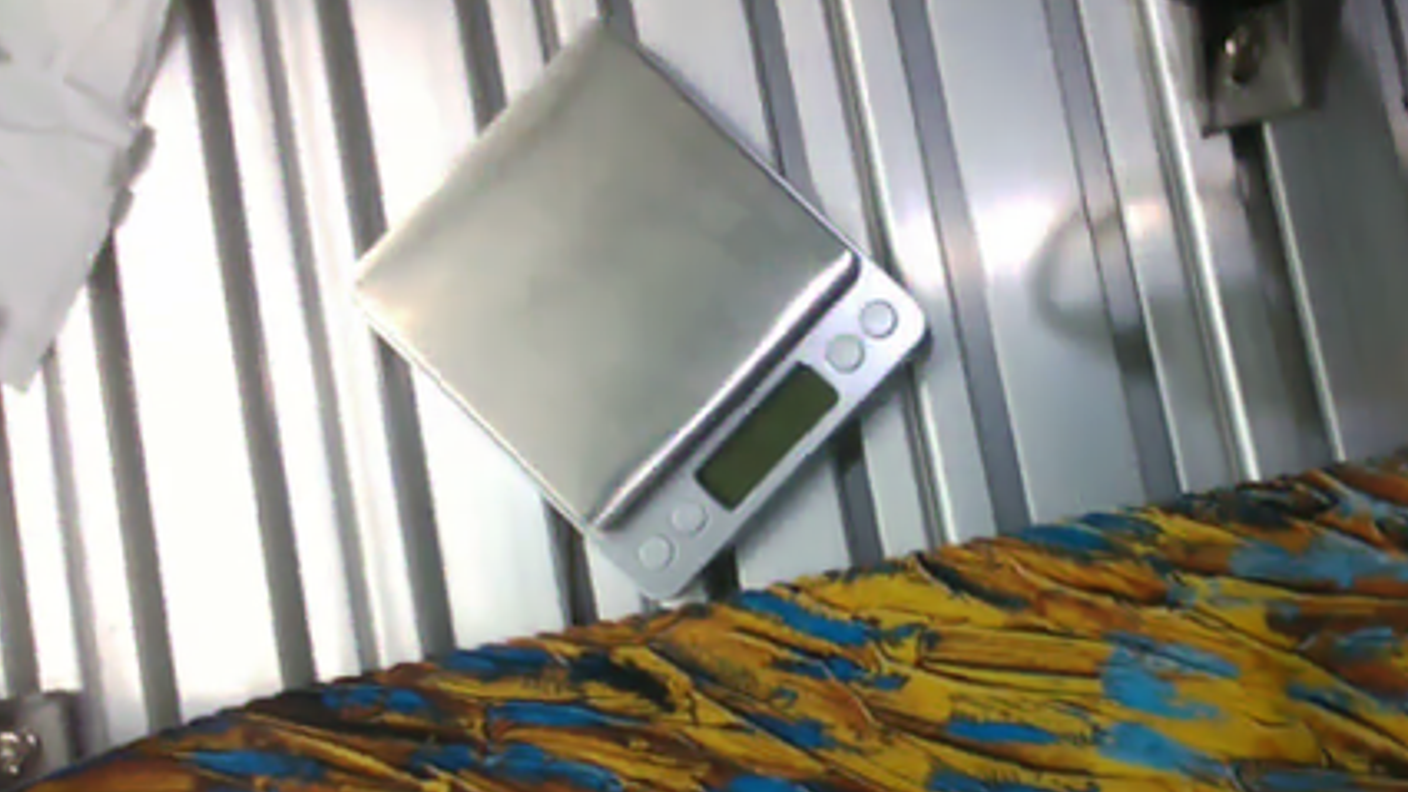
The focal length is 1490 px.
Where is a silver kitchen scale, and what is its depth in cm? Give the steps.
Position in the image: (621, 293)
Opposite edges: (468, 153), (801, 466)
Size in the image = sqrt((801 - 468)**2 + (466 - 153)**2) = 457 px
Physical size ~ 12.1 cm
Distance from the camera = focal length * physical size / size in the image = 1490 * 12.1 / 457 = 39.5 cm
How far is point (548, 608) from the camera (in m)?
0.40
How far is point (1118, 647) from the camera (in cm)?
38.3
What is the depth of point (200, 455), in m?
0.41
